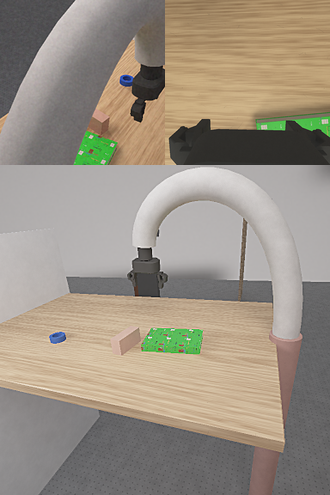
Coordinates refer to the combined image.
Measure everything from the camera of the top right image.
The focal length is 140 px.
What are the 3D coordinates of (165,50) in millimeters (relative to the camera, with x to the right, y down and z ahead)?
(-186, -71, 292)

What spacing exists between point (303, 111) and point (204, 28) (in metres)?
0.283

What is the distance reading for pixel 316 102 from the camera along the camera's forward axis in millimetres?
309

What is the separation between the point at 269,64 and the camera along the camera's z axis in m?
0.299

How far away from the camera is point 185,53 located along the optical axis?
0.962 ft

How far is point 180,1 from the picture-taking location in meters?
0.282

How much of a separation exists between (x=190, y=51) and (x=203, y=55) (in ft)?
0.104

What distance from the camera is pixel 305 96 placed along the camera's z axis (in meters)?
0.308

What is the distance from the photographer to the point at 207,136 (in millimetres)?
86

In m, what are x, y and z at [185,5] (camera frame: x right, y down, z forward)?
(-0.135, -0.168, 0.283)

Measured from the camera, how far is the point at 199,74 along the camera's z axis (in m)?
0.299

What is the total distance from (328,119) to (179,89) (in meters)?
0.327

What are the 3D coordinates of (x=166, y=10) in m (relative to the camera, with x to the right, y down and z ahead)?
(-0.179, -0.159, 0.283)

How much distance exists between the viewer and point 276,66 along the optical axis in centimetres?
30.0

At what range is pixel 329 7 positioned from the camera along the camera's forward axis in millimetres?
290
